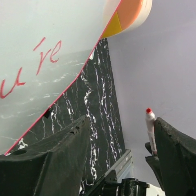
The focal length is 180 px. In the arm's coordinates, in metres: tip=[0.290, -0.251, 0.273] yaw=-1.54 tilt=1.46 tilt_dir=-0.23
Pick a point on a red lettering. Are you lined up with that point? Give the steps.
Red lettering: at (2, 90)
Spot straight below the gripper: (3, 134)
Offset right in the image ≈ -0.053 m
Offset up in the image ≈ 0.019 m
Image right, in the arm's axes = (cos(yaw), sin(yaw)) = (cos(-1.54), sin(-1.54)) = (0.031, -1.000)
Image up, in the arm's axes = (-sin(yaw), cos(yaw)) = (1.000, 0.031)
Move = offset right × image right + offset up × image up = -0.053 × (0.031, -1.000) + 0.019 × (1.000, 0.031) = (0.017, 0.054) m
Target = tip + move = (0.290, -0.251) + (0.017, 0.054) = (0.307, -0.197) m
Length of the move = √(0.017² + 0.054²) = 0.057 m
Lined up (within 0.02 m)? 0.057 ≥ 0.02, so no
